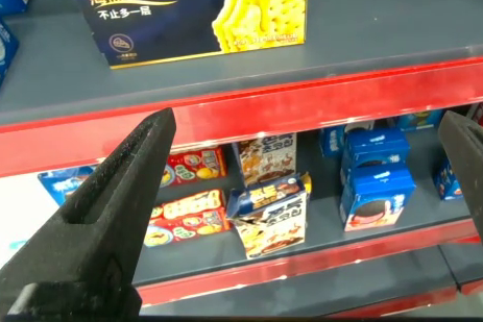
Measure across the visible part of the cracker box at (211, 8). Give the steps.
True size ≈ 16.0 cm
Opposite edges: (80, 8), (305, 8)
Size in the image = 305 - 80 = 225 px
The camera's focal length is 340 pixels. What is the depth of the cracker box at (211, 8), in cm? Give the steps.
Depth = focal length × true size / size in the image = 340 × 16.0 / 225 = 24.2 cm
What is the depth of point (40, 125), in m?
0.242
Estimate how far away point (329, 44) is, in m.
0.289
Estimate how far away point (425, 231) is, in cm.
60.6
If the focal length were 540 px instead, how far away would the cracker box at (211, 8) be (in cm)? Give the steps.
Depth = focal length × true size / size in the image = 540 × 16.0 / 225 = 38.4 cm
